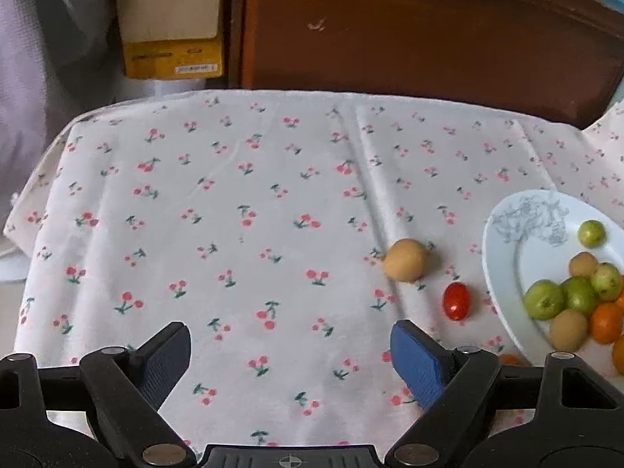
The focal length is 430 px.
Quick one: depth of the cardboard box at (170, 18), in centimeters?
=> roughly 44.2cm
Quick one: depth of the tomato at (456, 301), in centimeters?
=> roughly 24.9cm
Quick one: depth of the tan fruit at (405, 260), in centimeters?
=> roughly 25.8cm
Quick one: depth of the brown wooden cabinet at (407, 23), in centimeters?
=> roughly 34.6cm
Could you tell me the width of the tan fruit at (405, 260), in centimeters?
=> roughly 2.8cm
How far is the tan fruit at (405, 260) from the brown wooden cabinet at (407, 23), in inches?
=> roughly 8.8in
